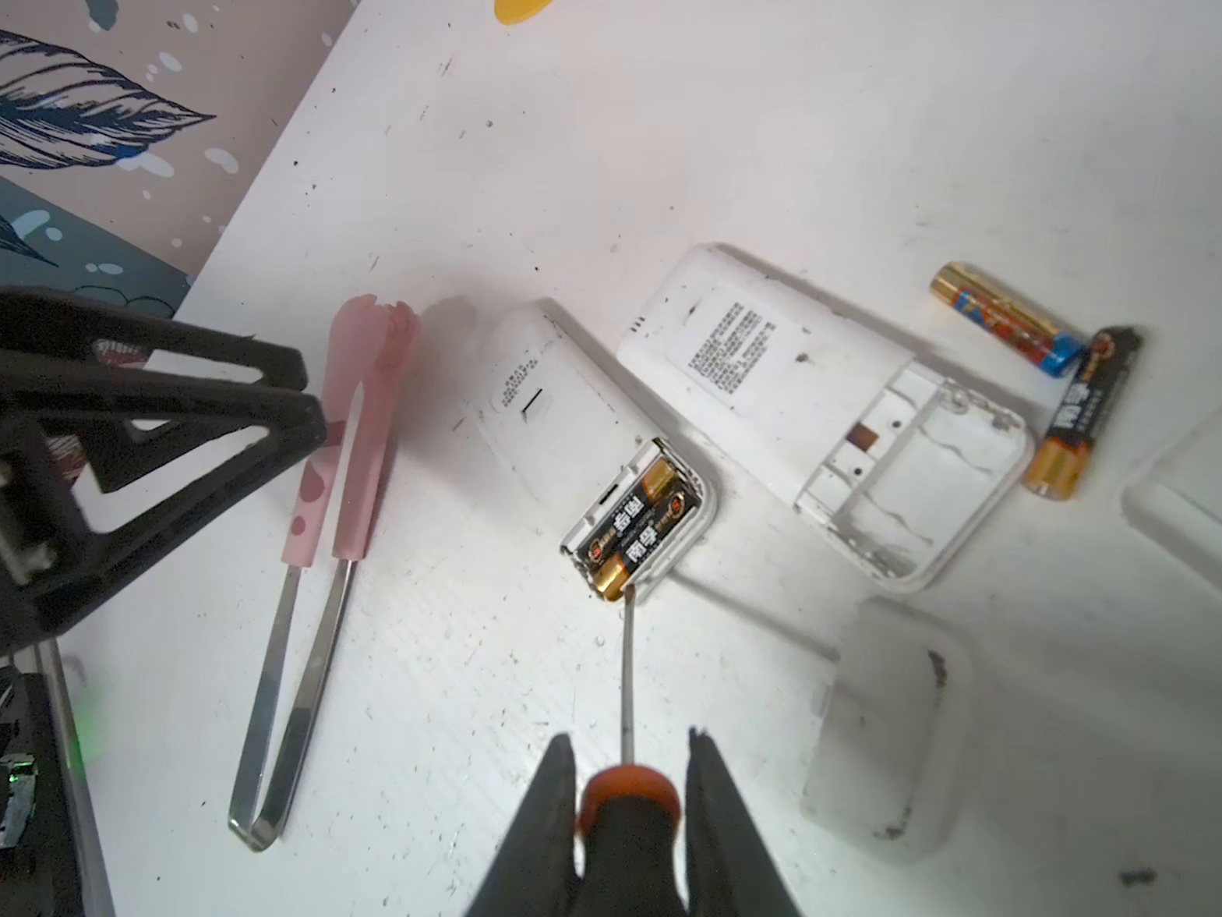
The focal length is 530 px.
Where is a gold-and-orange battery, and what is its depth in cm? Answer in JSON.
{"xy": [1064, 456], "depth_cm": 12.8}
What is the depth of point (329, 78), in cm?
49.1
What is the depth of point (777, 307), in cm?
16.9
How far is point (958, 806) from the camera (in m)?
0.125
